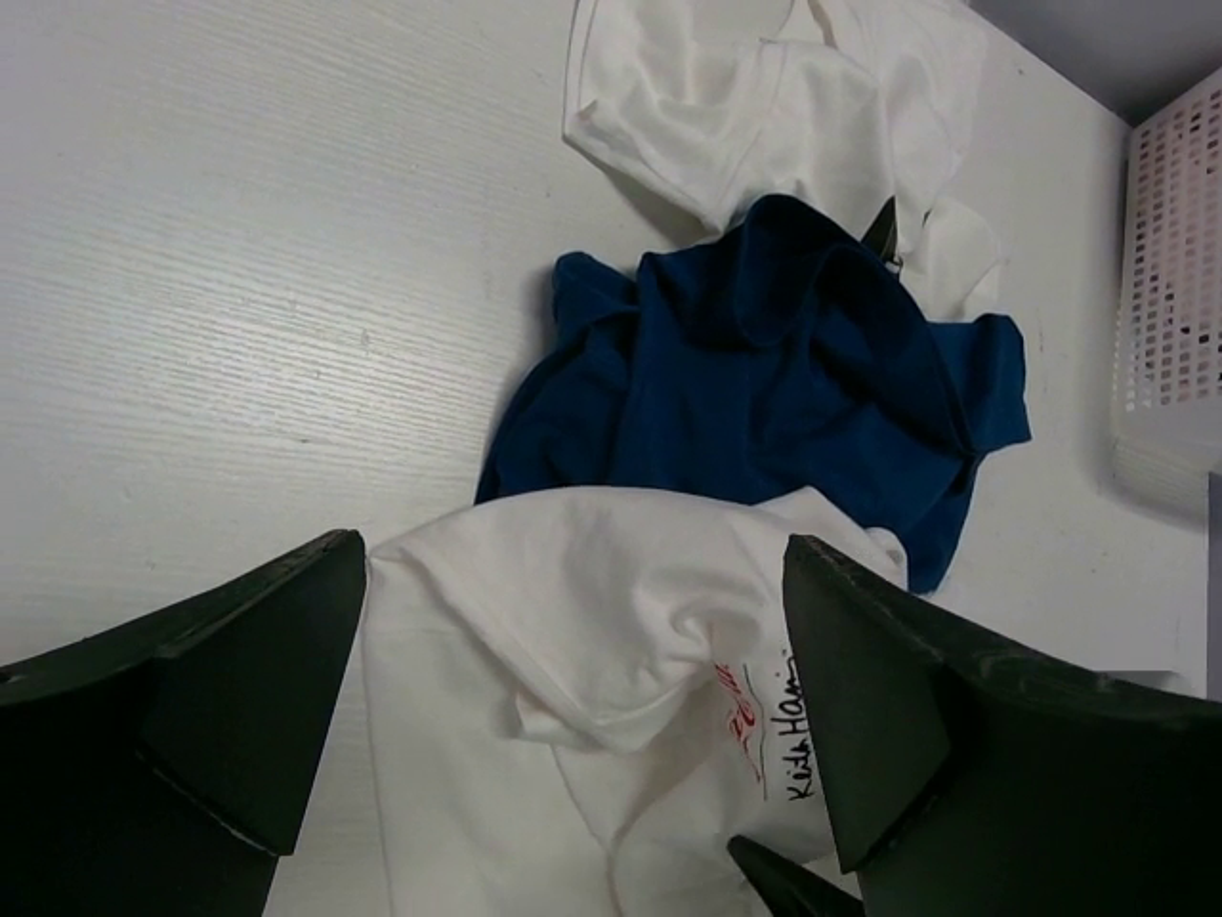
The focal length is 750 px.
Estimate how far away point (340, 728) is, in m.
0.32
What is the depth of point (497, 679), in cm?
35.0
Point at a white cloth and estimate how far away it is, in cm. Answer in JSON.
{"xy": [833, 104], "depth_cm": 41.1}
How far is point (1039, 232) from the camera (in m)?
0.58
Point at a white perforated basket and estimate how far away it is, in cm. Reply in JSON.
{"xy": [1169, 329], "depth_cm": 57.5}
